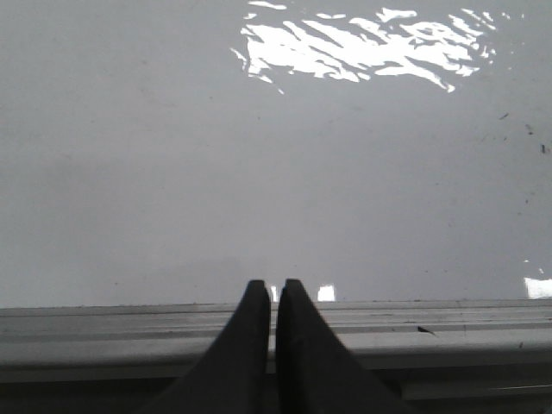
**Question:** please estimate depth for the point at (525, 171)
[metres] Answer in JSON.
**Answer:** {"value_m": 0.198}

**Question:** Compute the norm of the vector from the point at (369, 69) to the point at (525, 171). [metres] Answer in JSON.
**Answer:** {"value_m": 0.086}

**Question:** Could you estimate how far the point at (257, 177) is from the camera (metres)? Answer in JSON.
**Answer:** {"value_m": 0.187}

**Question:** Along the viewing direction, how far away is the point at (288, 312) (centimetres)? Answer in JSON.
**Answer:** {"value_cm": 9.4}

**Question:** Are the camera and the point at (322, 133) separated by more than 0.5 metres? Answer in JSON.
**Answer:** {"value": false}

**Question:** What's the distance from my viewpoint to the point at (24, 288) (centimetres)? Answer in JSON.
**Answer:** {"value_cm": 16.9}

